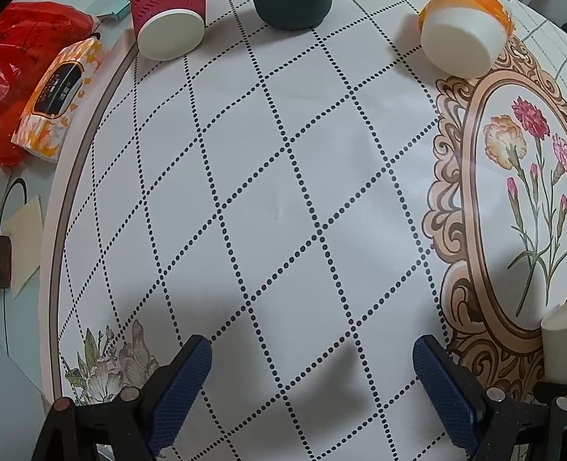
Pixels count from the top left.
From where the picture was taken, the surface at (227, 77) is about 11.6 in away.
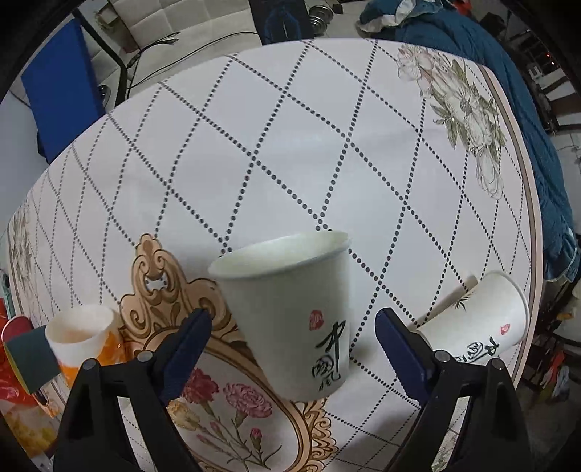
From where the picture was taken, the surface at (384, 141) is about 5.9 in away.
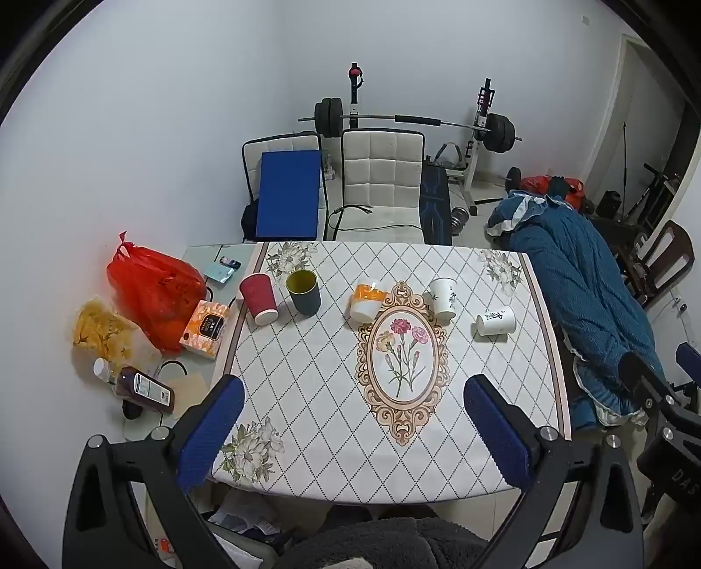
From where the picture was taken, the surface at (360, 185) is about 52.7 in away.
